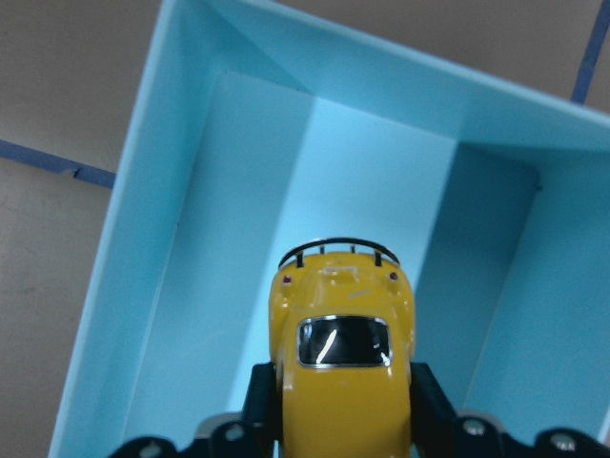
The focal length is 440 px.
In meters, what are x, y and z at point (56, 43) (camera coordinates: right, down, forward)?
(-0.148, -0.110, 0.261)

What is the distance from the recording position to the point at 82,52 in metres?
0.262

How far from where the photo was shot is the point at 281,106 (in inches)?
10.82

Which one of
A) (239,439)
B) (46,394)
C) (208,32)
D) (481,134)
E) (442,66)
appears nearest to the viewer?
(239,439)

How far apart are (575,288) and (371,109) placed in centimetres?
15.4

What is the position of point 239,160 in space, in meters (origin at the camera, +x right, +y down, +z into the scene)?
(-0.042, -0.043, 0.277)

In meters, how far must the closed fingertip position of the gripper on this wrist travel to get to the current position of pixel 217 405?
0.164

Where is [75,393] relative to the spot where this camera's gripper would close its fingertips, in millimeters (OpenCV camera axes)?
(-114, 15, 35)

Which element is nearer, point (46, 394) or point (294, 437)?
point (294, 437)

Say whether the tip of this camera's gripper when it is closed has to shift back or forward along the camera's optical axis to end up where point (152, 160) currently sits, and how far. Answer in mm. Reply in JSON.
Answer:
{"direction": "forward", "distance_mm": 43}

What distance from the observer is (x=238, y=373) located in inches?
11.55

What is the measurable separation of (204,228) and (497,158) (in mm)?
195

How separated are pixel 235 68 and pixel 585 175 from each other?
0.699 feet

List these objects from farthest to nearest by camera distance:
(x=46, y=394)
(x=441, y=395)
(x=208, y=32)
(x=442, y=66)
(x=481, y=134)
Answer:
(x=46, y=394)
(x=481, y=134)
(x=208, y=32)
(x=442, y=66)
(x=441, y=395)

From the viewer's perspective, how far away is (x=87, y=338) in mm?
189

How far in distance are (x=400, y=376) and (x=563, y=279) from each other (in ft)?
0.574

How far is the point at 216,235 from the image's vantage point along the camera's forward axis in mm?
281

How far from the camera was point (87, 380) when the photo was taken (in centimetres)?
20.3

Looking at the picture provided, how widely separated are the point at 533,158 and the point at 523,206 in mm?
34

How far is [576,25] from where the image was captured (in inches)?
11.27

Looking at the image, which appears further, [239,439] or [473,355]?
[473,355]

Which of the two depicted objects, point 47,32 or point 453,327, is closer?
point 47,32

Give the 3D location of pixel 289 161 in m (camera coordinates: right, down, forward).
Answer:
(-0.011, -0.042, 0.279)

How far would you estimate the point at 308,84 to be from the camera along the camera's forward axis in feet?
0.840

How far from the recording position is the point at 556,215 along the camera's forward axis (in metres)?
0.274

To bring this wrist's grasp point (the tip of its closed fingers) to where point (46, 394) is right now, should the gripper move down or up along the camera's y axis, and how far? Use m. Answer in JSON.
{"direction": "down", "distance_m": 0.050}

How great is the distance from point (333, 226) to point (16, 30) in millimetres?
222
